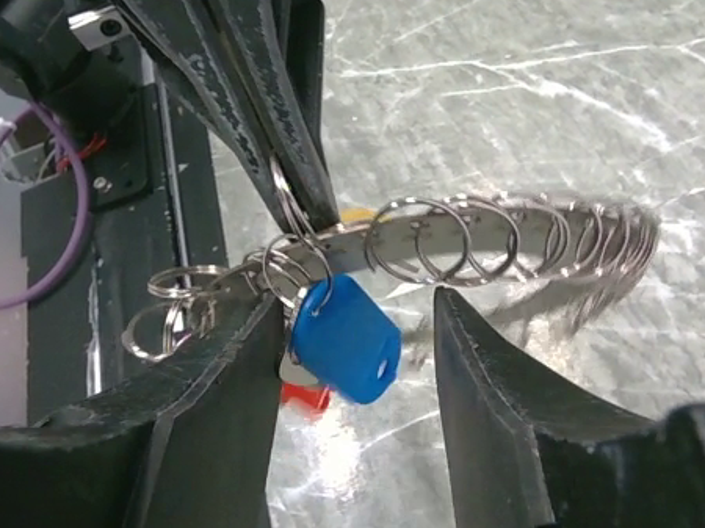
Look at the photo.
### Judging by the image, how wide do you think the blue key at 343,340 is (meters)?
Around 0.022 m.

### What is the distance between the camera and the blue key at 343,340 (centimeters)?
Around 13.8 cm.

